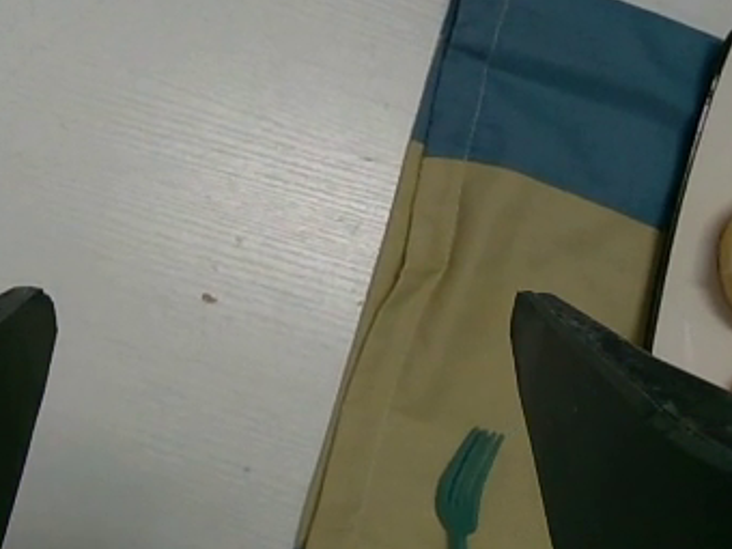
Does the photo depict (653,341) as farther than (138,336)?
Yes

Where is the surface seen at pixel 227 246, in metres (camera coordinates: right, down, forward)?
(-0.066, -0.013, 0.397)

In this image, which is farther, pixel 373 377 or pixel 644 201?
pixel 644 201

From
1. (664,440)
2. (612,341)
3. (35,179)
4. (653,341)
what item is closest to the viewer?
(664,440)

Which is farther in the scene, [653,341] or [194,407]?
[653,341]

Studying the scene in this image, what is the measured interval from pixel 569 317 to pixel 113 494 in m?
0.302

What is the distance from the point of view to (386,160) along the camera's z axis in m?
0.415

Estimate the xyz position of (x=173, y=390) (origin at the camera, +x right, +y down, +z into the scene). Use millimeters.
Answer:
(-89, 53, 387)

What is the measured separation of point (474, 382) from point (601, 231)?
3.86 inches

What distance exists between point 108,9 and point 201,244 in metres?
0.124

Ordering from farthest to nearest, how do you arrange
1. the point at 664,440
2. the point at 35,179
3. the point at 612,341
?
the point at 35,179 > the point at 612,341 > the point at 664,440

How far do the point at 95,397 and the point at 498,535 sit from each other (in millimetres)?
196

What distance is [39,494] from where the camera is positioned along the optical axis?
0.373 meters

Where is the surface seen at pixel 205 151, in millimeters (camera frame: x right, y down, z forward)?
(-77, -59, 399)

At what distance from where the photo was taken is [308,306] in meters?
0.402

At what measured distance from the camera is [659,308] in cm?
41.8

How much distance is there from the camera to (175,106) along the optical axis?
398 millimetres

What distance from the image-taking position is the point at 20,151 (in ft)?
1.258

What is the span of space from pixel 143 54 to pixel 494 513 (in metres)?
0.274

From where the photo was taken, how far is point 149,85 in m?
0.397

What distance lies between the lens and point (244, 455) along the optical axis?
1.281 feet

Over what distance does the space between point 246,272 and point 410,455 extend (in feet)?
0.375

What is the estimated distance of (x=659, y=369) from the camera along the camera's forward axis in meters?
0.110
